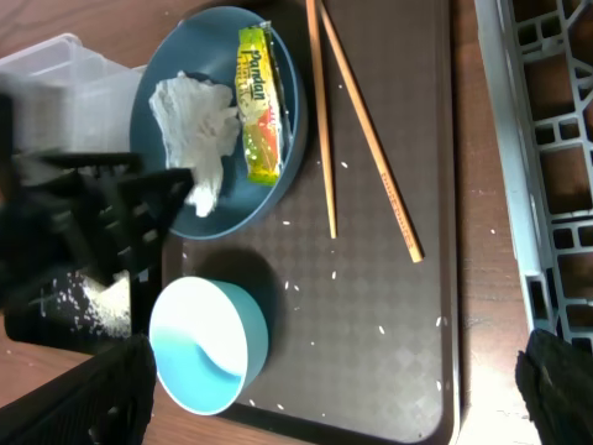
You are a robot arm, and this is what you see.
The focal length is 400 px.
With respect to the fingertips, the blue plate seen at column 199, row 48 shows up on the left side of the frame.
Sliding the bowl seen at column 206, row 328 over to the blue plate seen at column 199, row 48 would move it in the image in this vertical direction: up.
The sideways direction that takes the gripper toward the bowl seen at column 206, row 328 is left.
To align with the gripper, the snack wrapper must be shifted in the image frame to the right.
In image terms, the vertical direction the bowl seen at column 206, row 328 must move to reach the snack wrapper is up.
